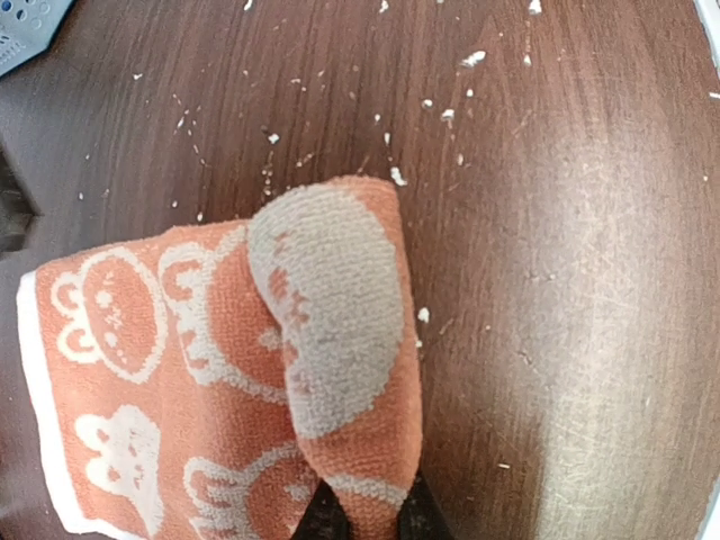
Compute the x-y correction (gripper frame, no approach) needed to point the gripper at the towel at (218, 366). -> left by 4.0 centimetres, up by 3.0 centimetres
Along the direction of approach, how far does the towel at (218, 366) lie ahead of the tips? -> 0.9 centimetres
